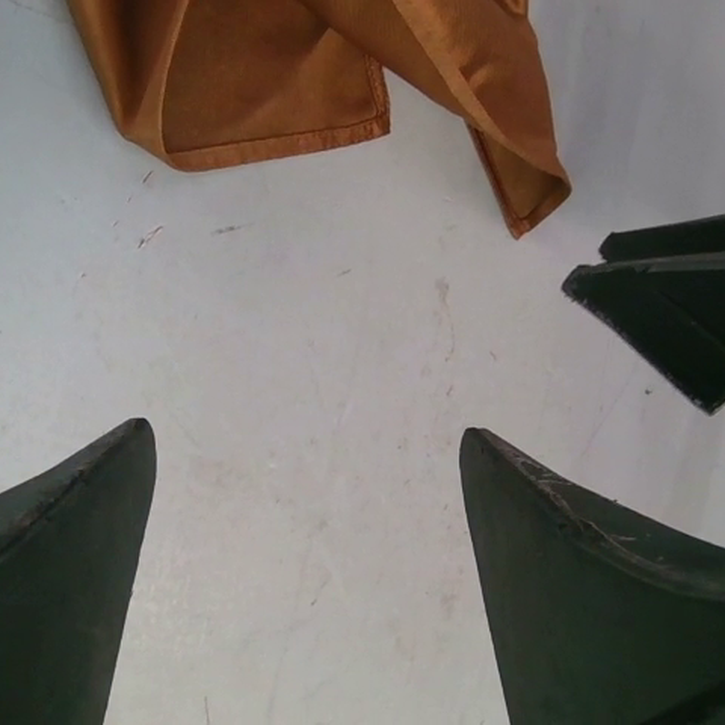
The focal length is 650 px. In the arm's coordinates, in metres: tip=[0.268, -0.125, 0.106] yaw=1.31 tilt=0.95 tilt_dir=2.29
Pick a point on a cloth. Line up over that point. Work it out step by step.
Cloth: pixel (239, 79)
Spot straight below the gripper: (131, 385)
Offset right in the image: about 0.044 m
Offset up in the image: about 0.109 m
Image right, in the arm's axes = (cos(yaw), sin(yaw)) = (cos(1.31), sin(1.31)) = (0.258, 0.966)
Image up, in the arm's axes = (-sin(yaw), cos(yaw)) = (-0.966, 0.258)
Move = offset right * image right + offset up * image up = 0.044 * (0.258, 0.966) + 0.109 * (-0.966, 0.258) = (-0.094, 0.071) m
Target = tip + move = (0.268, -0.125) + (-0.094, 0.071) = (0.174, -0.054) m
Length of the move = sqrt((-0.094)^2 + 0.071^2) = 0.118 m
Lined up already (within 0.02 m)? 0.118 >= 0.02, so no
